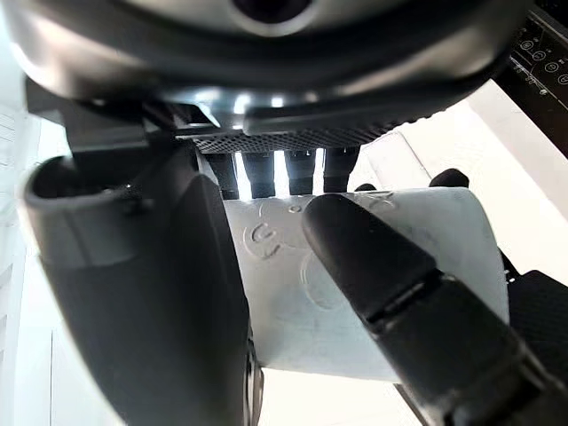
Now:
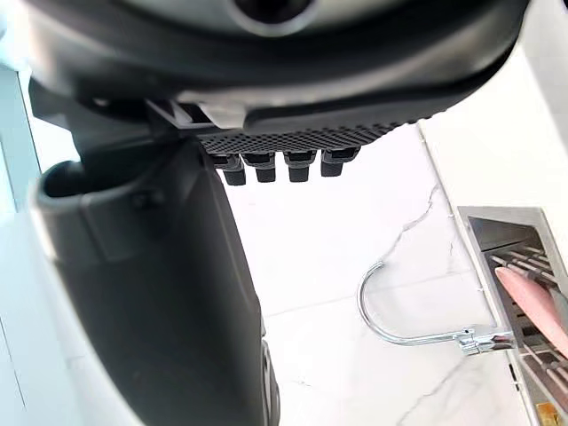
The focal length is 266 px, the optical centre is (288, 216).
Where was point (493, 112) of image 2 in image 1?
[522, 217]
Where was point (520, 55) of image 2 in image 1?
[530, 181]
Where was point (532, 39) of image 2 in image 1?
[534, 172]
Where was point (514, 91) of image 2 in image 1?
[533, 205]
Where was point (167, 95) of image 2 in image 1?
on the gripper
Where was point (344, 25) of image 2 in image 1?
on the gripper
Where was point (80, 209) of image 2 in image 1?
on the gripper
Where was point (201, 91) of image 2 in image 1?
on the gripper
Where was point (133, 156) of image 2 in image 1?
on the gripper
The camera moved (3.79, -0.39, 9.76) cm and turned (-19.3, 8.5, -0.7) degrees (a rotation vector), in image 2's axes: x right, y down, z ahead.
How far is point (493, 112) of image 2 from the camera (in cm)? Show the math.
In image 1: (522, 217)
Lens distortion: small
Without the rotation = (522, 217) rotated by (19.3, -8.5, 0.7) degrees = (470, 132)
Disparity in x = 470 − 493 = -23 px
Pixels from centre = 470 − 288 = 182 px
Depth = (focal length × move right − pixels from centre × move ahead) / disparity = (266 × 3.79 − 182 × 9.76) / (-23) = (1008.14 − 1776.32) / (-23) = -768.18 / (-23) = 33.4 cm
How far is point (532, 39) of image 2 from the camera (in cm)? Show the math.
In image 1: (534, 172)
Lens distortion: too large to triangulate
Depth ≈ 22.3 cm
